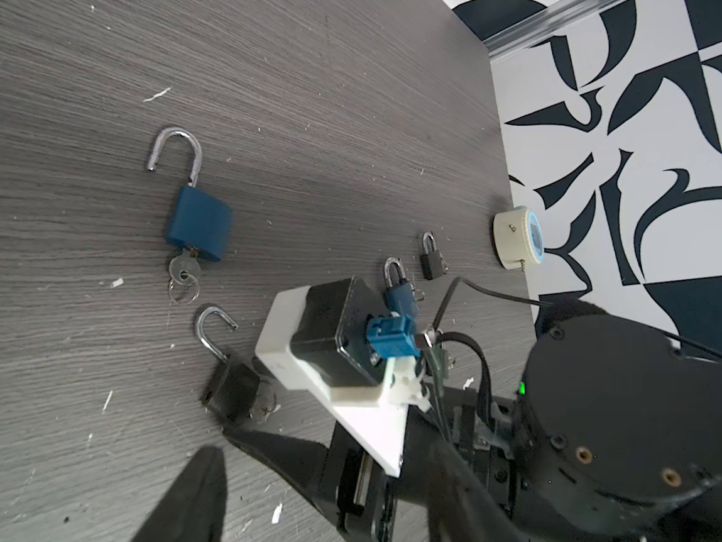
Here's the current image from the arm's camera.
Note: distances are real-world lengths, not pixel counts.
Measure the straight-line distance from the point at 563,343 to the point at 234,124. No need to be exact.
About 0.25 m.
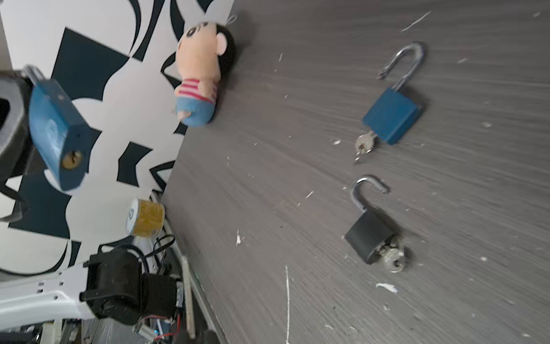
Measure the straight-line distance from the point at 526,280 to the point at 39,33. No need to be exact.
About 0.72 m.
